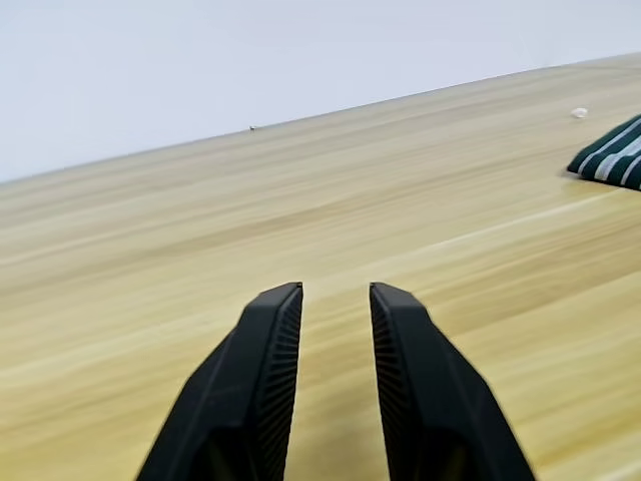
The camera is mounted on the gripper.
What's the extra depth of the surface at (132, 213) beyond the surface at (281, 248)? about 10.7 cm
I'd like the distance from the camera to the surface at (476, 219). about 26.0 cm
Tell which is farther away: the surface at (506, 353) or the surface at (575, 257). the surface at (575, 257)
